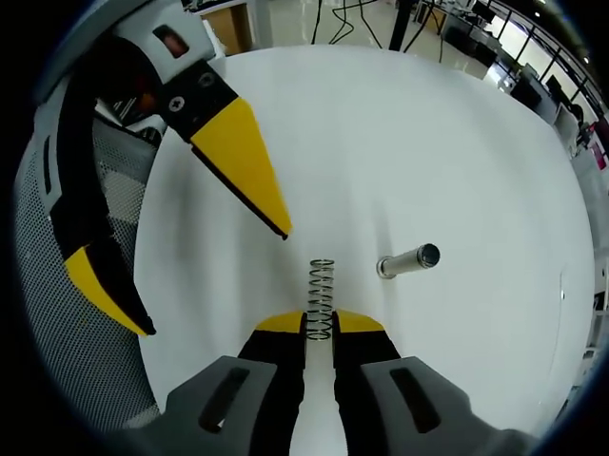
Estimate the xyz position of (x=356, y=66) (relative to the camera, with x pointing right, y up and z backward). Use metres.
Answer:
(0.064, 0.230, -0.220)

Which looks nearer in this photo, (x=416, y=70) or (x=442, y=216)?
(x=442, y=216)

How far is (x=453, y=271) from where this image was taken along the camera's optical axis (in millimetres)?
134

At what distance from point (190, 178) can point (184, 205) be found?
1.11 inches

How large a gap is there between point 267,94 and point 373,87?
13.0 centimetres

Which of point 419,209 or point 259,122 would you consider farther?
point 259,122

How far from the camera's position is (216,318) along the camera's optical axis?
0.410 ft

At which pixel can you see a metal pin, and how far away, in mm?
(408, 261), 94 mm

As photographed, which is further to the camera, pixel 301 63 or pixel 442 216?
pixel 301 63

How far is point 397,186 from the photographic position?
157mm

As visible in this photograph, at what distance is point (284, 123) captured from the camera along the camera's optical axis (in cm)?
17.9

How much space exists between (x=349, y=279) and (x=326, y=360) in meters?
0.061

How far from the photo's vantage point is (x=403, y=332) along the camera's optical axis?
121 mm

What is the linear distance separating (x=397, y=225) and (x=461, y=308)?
0.307ft

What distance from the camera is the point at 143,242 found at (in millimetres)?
142

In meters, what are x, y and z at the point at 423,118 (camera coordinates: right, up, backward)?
(0.131, 0.126, -0.187)

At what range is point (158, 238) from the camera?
5.65 inches

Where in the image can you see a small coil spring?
[321, 286]

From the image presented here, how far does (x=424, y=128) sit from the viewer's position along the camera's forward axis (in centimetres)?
18.1
